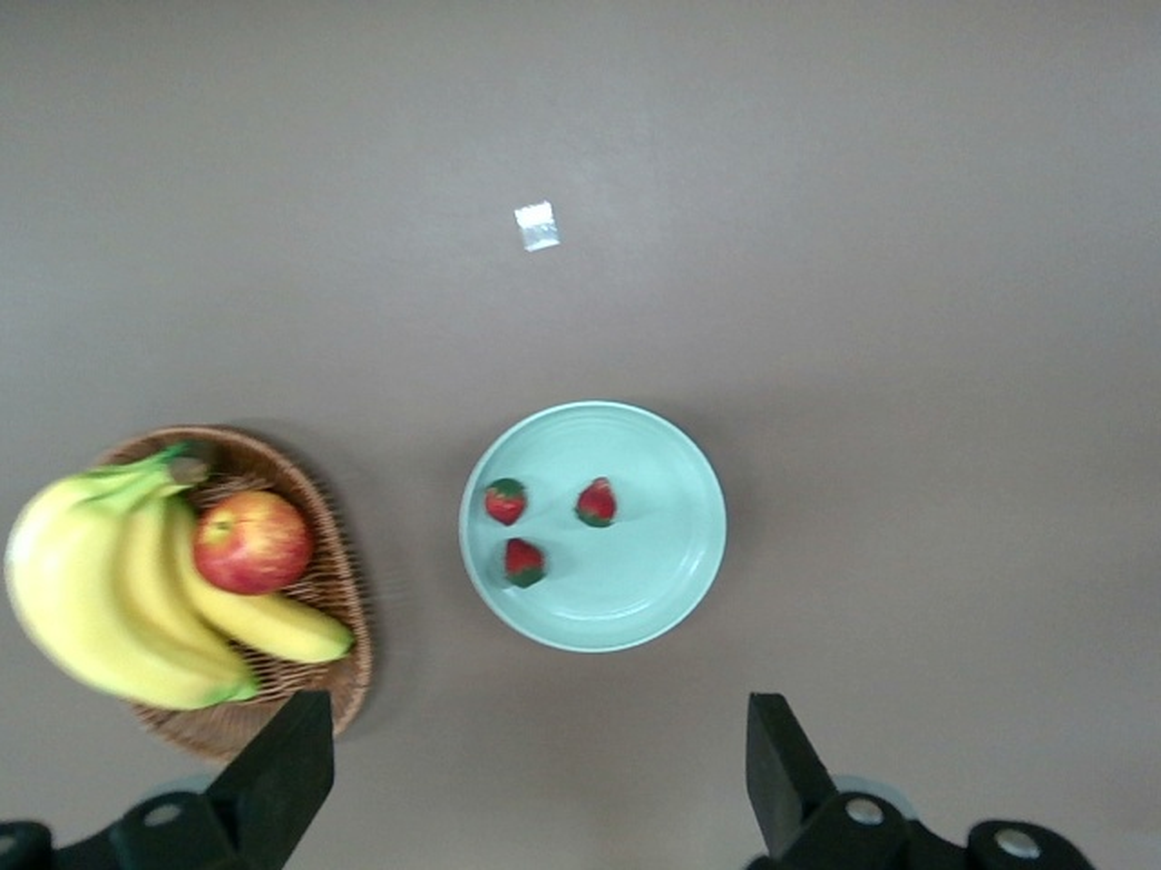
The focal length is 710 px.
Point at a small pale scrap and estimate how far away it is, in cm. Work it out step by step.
Position in the image: (536, 225)
Opposite edges: (531, 206), (544, 249)
Span in pixels = sqrt((544 - 531)^2 + (249 - 206)^2) = 45 px
Physical span: about 3.2 cm
Distance = focal length * physical span / span in pixels = 710 * 3.2 / 45 = 50.5 cm
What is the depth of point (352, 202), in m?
0.50
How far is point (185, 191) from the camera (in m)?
0.50
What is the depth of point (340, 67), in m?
0.48
